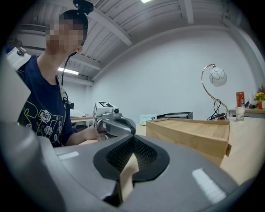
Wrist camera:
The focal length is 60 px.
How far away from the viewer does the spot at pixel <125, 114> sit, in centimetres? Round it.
about 139 cm
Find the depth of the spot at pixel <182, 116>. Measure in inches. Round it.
about 12 in
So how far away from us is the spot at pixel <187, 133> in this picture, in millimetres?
about 78 mm
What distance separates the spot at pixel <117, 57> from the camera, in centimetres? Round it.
about 161 cm
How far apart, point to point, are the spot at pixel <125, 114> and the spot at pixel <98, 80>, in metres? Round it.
about 1.99 m
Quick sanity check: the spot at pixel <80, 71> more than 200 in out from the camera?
no
